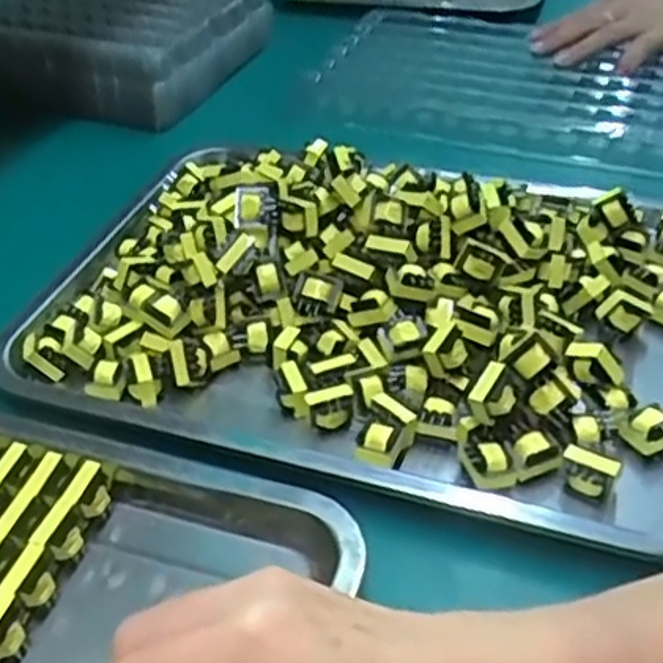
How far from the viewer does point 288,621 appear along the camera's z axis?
245mm

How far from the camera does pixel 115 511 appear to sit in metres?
0.424

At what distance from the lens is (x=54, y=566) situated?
1.284 feet

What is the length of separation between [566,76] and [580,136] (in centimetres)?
8.8

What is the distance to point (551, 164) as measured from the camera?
0.684 metres

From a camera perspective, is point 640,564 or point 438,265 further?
point 438,265

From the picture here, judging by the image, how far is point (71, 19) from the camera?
780mm

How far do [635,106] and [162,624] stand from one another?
1.918 ft

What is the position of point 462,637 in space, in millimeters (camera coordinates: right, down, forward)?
(39, 91, 270)

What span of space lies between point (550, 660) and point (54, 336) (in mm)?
340

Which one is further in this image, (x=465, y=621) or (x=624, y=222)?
(x=624, y=222)

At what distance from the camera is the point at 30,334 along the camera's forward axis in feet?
1.634

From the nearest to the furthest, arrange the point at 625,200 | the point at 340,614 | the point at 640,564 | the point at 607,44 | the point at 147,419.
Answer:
the point at 340,614
the point at 640,564
the point at 147,419
the point at 625,200
the point at 607,44

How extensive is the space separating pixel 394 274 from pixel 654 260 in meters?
0.172

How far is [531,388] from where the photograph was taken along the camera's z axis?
1.427 feet

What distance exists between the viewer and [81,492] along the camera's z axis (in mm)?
409

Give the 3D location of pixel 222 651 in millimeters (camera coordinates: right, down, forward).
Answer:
(-29, 85, 237)

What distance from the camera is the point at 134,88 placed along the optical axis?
0.726 m

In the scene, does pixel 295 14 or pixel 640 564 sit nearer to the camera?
pixel 640 564

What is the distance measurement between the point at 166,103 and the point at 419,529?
1.535 feet

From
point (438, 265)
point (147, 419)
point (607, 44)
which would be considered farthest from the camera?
point (607, 44)

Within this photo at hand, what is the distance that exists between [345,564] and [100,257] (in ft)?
0.973

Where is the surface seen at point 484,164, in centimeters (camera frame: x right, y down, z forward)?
(12.1, -13.3, 70.5)
